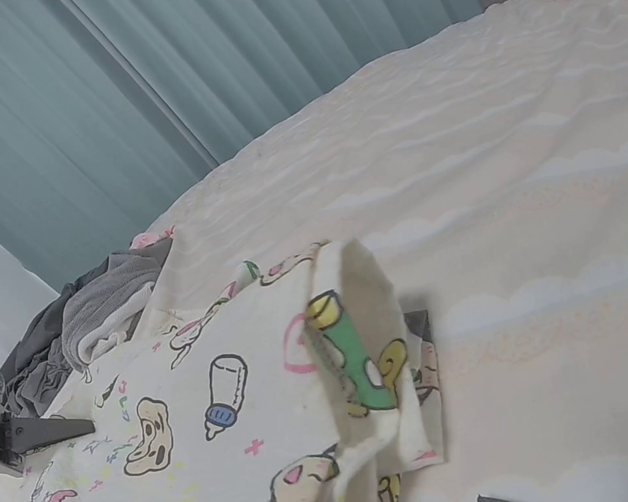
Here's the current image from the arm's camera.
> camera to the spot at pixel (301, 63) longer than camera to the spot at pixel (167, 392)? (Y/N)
Y
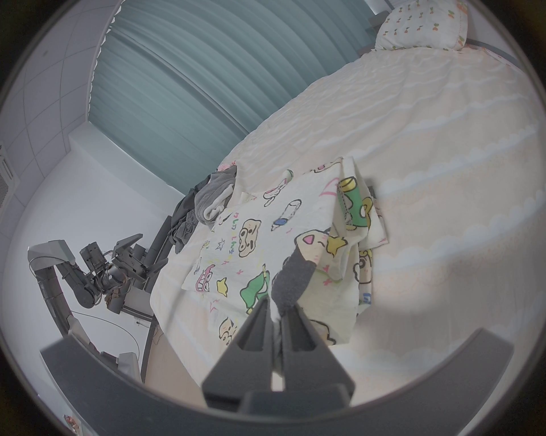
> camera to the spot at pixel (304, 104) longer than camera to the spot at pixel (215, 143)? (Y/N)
N
